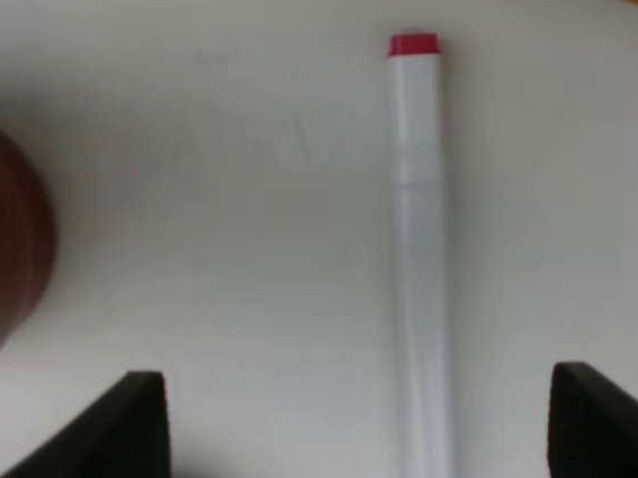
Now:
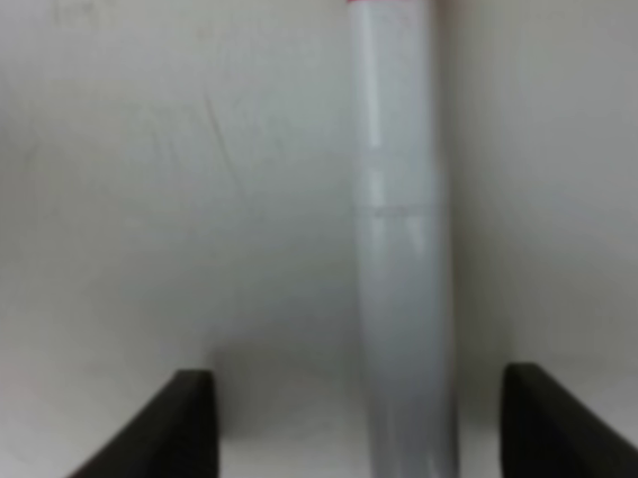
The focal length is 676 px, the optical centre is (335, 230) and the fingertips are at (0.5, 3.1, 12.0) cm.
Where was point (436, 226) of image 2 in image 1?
[441, 196]
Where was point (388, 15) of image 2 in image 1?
[413, 66]
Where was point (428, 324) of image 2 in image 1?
[436, 260]
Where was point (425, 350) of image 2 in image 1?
[434, 277]
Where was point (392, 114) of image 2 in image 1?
[414, 124]
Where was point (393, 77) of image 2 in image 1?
[415, 102]
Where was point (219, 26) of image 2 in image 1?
[300, 69]
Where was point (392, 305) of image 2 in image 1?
[413, 247]
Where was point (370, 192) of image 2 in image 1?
[400, 174]
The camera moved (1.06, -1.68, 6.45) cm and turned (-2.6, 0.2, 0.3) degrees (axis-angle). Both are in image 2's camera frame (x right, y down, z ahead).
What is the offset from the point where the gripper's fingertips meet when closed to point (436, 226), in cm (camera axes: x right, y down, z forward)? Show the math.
Match in image 1: (441, 196)
Lens distortion: small
Corrected for the turn = (441, 196) rotated by (2.6, -0.2, -0.3) degrees = (439, 165)
Shift in y = 165 - 226 = -61 px
Pixels from centre = 165 - 230 = -65 px
Depth = (focal length * move down - pixels from centre * move ahead) / shift = (676 * (-1.68) - (-65) * 6.45) / (-61) = (-1135.68 - (-419.25)) / (-61) = -716.43 / (-61) = 11.7 cm
Right of the camera = (x - centre x) * depth / focal length = (436 - 335) * 11.7 / 676 = 1.7 cm
Down from the camera = (y - centre y) * depth / focal length = (226 - 230) * 11.7 / 676 = -0.1 cm
From the fingertips = (right, down, depth) - fingertips = (1.7, -0.1, 11.7) - (0.5, 3.1, 12.0) = (1.2, -3.2, -0.3) cm
Between the fingers? no
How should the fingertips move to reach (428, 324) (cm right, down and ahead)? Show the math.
Match in image 1: (436, 260)
Lens distortion: small
Corrected for the turn = (436, 260) rotated by (2.6, -0.2, -0.3) degrees = (434, 229)
Shift in y = 229 - 324 = -95 px
Pixels from centre = 229 - 230 = -1 px
Depth = (focal length * move down - pixels from centre * move ahead) / shift = (676 * (-1.68) - (-1) * 6.45) / (-95) = (-1135.68 - (-6.45)) / (-95) = -1129.23 / (-95) = 11.9 cm
Right of the camera = (x - centre x) * depth / focal length = (428 - 335) * 11.9 / 676 = 1.6 cm
Down from the camera = (y - centre y) * depth / focal length = (324 - 230) * 11.9 / 676 = 1.7 cm
From the fingertips = (right, down, depth) - fingertips = (1.6, 1.7, 11.9) - (0.5, 3.1, 12.0) = (1.1, -1.4, -0.1) cm
Between the fingers? maybe
